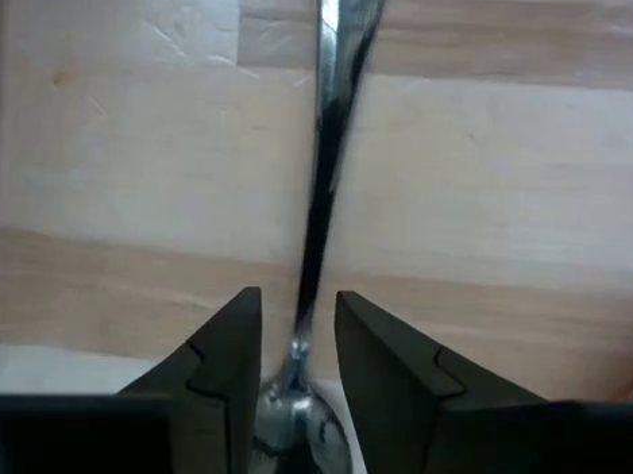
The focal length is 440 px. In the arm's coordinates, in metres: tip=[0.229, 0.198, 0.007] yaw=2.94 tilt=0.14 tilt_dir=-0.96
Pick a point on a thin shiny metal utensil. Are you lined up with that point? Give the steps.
Thin shiny metal utensil: at (329, 137)
Going straight down, the gripper lands at: (302, 278)
Gap right in the picture ≈ 0.006 m
Gap up in the picture ≈ 0.041 m
Picture right, in the arm's axes = (cos(yaw), sin(yaw)) = (cos(2.94), sin(2.94)) = (-0.980, 0.200)
Picture up, in the arm's axes = (-sin(yaw), cos(yaw)) = (-0.200, -0.980)
Move = gap right × picture right + gap up × picture up = 0.006 × (-0.980, 0.200) + 0.041 × (-0.200, -0.980) = (-0.014, -0.039) m
Target = tip + move = (0.229, 0.198) + (-0.014, -0.039) = (0.215, 0.159) m
Length of the move = √((-0.014)² + (-0.039)²) = 0.041 m
Lined up (within 0.02 m)? 0.041 ≥ 0.02, so no
